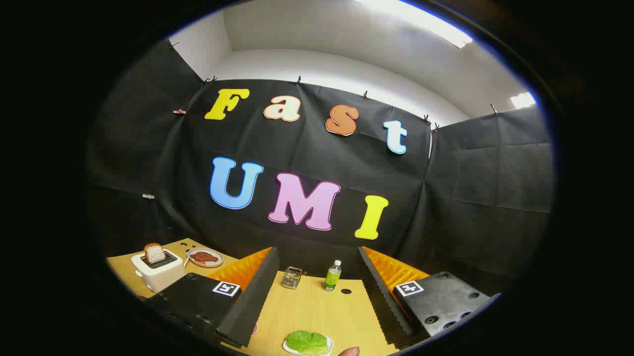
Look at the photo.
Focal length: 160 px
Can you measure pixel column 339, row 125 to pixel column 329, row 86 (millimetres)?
416 millimetres.

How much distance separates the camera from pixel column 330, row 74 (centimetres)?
98.9 centimetres.

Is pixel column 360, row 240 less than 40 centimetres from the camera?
No.

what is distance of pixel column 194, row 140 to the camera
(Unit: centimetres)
79.8 centimetres.

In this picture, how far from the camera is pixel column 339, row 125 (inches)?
35.7 inches.

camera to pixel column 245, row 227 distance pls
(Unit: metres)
0.827 metres.

